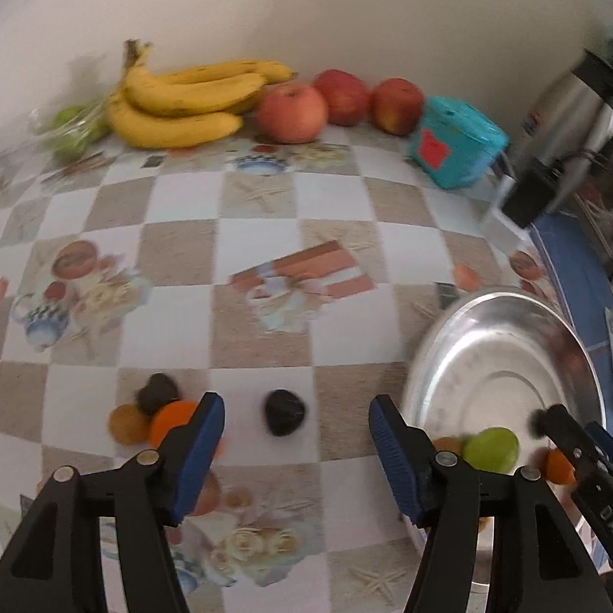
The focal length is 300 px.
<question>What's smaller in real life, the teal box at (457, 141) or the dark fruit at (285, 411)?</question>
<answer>The dark fruit</answer>
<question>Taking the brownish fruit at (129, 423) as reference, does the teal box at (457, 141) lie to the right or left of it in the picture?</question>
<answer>Right</answer>
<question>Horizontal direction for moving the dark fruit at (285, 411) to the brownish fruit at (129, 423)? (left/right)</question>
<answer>Left</answer>
